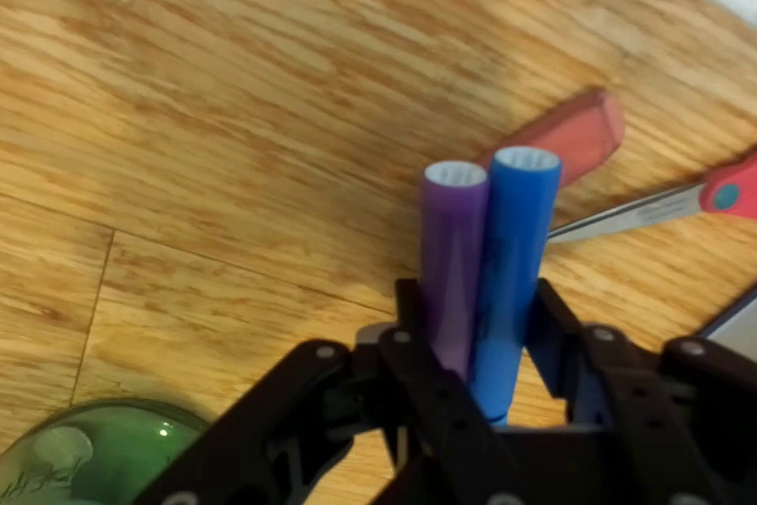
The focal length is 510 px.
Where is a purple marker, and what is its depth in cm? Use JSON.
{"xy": [454, 186], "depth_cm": 12.8}
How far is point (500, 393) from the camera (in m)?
0.17
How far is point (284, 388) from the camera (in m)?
0.10
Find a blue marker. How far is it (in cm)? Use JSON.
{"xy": [526, 167], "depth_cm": 12.9}
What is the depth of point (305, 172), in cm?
16.2
